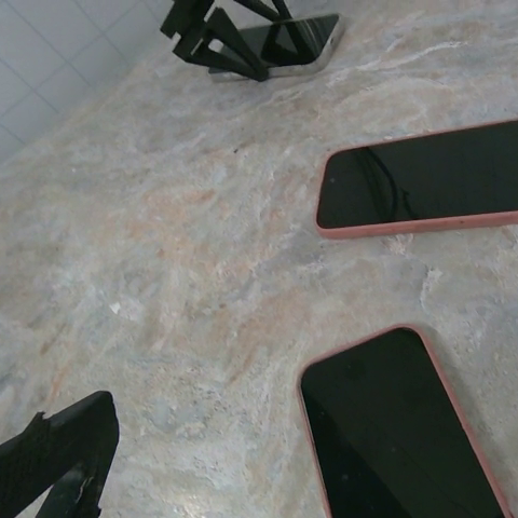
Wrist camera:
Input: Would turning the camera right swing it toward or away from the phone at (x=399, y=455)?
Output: toward
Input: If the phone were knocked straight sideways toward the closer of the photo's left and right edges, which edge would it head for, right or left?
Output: right
